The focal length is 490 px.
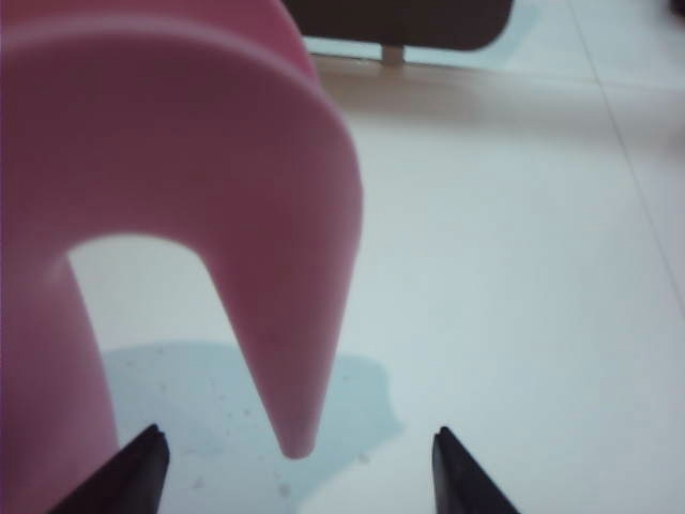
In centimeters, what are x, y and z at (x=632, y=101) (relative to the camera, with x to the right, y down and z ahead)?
(26.7, -14.5, 46.1)

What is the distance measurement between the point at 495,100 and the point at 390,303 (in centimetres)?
26.1

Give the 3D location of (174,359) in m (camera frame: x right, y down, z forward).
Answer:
(-0.094, 0.056, 0.265)

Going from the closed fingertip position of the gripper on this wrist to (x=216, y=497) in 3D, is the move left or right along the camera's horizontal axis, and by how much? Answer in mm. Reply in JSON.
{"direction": "left", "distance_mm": 50}

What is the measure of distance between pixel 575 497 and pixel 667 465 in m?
0.052

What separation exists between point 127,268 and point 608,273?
1.004 feet

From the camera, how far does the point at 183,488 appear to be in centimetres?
22.1

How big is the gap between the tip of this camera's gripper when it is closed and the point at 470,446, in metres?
0.167

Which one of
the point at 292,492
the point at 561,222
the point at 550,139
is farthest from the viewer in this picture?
the point at 550,139

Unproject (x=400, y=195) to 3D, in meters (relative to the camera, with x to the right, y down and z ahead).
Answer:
(0.039, -0.045, 0.361)

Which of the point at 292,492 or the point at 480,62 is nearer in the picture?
the point at 292,492

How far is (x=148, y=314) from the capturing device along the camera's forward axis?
28.4 centimetres

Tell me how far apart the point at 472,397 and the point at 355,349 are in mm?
67

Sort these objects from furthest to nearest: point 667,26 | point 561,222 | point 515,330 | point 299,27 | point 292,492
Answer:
point 667,26
point 299,27
point 561,222
point 515,330
point 292,492

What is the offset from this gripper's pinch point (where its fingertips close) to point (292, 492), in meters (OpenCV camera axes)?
(-0.016, 0.070, 0.126)

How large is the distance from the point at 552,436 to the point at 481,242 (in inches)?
5.22

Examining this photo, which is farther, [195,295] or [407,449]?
[195,295]

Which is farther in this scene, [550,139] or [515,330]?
[550,139]

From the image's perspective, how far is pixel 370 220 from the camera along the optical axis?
1.121 feet

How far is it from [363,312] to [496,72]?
32.8 centimetres

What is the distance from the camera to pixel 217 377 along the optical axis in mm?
258

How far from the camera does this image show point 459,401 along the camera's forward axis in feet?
0.830

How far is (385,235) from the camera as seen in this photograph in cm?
33.3

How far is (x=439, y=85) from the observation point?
470 millimetres

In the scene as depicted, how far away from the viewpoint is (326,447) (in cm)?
23.5

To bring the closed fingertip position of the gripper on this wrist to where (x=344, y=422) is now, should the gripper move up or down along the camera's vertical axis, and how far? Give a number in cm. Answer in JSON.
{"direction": "down", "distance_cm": 4.6}

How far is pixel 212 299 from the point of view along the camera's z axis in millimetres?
292
